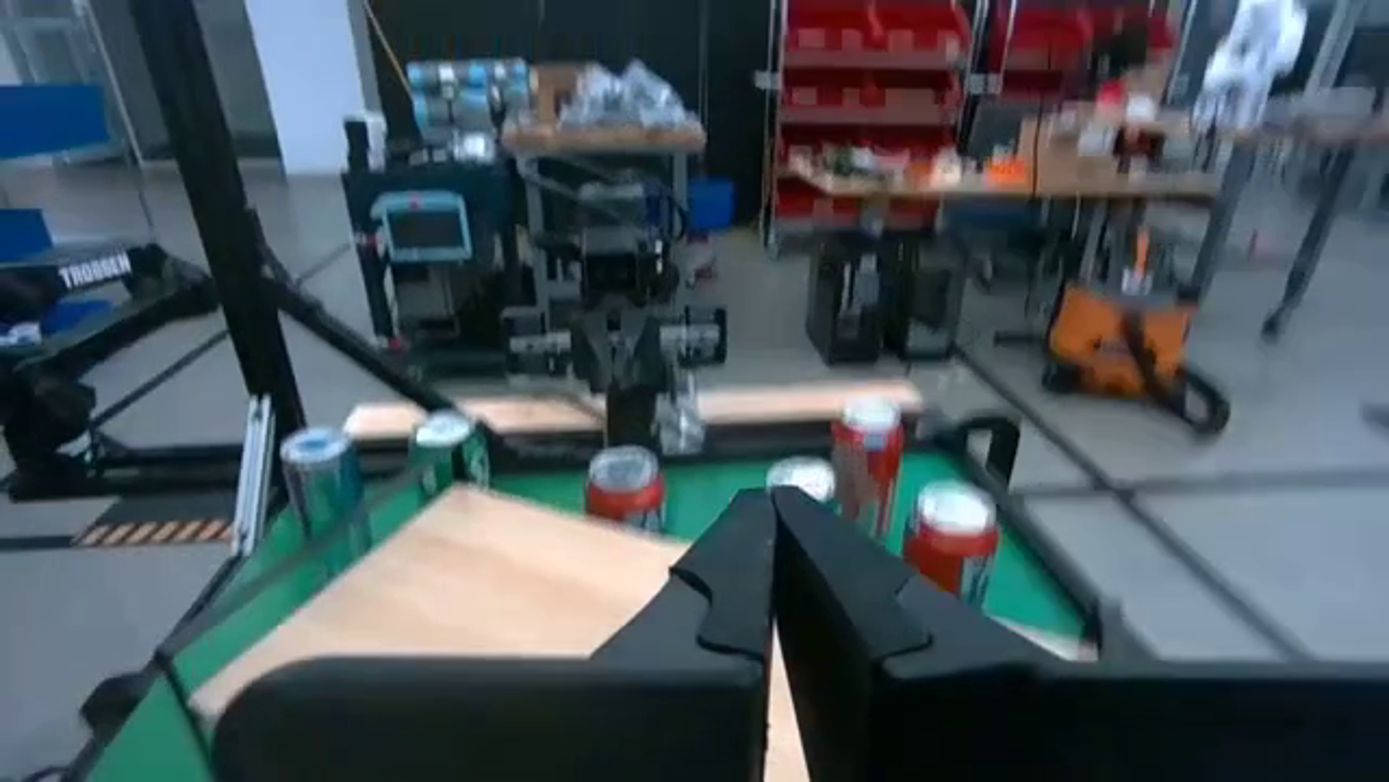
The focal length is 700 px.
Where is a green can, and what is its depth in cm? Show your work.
Location: (445, 442)
Edge pixels: (410, 458), (484, 444)
Apparent size = √((484 - 410)² + (458 - 444)²) = 75 px
Physical size ≈ 6.2 cm
Distance from the camera = focal length × physical size / apparent size = 700 × 6.2 / 75 = 57.9 cm
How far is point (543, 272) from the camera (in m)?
2.818
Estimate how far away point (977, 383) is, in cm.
296.3
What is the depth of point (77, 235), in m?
3.861
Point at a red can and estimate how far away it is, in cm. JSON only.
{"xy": [871, 437], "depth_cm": 61.5}
